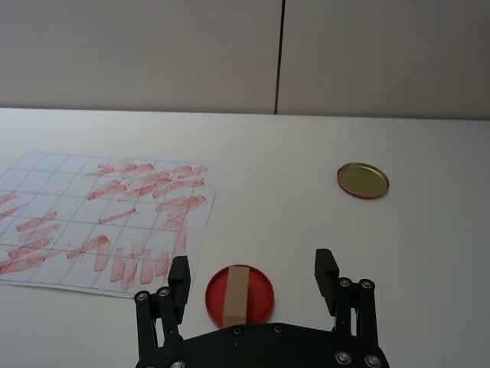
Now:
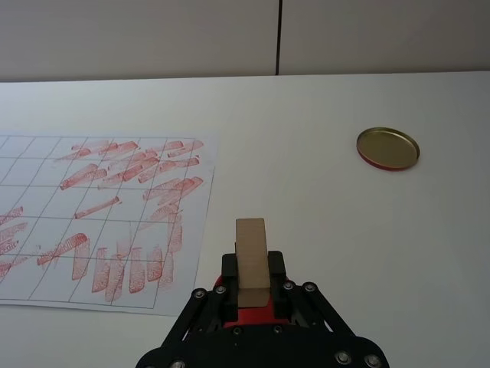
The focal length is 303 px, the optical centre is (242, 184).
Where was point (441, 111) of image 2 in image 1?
[412, 152]
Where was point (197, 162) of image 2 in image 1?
[202, 184]
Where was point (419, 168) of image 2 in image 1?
[388, 198]
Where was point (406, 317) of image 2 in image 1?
hidden
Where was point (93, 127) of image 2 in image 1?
[117, 150]
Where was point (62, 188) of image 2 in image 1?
[89, 198]
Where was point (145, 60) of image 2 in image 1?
[164, 97]
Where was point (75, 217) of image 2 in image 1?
[99, 222]
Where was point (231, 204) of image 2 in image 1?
[228, 219]
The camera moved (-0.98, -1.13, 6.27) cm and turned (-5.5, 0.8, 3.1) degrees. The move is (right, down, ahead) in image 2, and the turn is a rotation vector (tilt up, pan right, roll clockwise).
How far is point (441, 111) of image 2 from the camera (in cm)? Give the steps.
In image 1: (412, 152)
Lens distortion: small
With the camera's turn undone = (412, 152) rotated by (5.5, -0.8, -3.1) degrees = (406, 113)
Disparity in x = 406 - 441 = -35 px
Pixels from centre = 406 - 242 = 164 px
Depth = (focal length * move right - pixels from centre * move ahead) / disparity = (303 * (-0.98) - 164 * 6.27) / (-35) = (-296.94 - 1028.28) / (-35) = -1325.22 / (-35) = 37.9 cm
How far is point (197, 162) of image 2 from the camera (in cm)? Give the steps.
In image 1: (202, 184)
Lens distortion: small
With the camera's turn undone = (202, 184) rotated by (5.5, -0.8, -3.1) degrees = (197, 157)
Disparity in y = 157 - 162 = -5 px, too small to triangulate
Depth ≈ 32.7 cm
